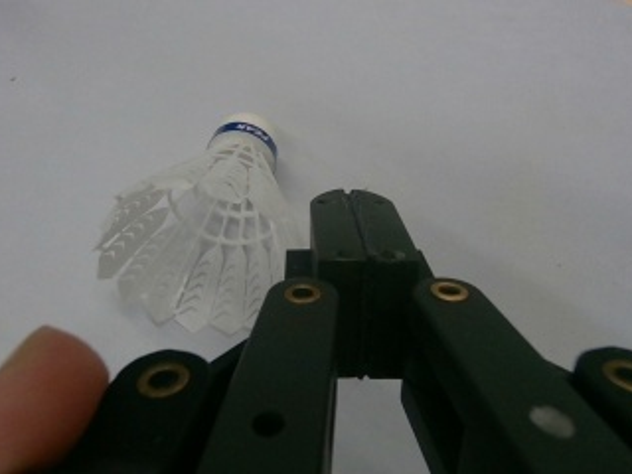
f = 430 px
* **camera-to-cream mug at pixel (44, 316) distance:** not in frame
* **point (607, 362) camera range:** 6 cm
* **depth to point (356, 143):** 19 cm
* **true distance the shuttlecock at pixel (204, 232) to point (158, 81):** 10 cm
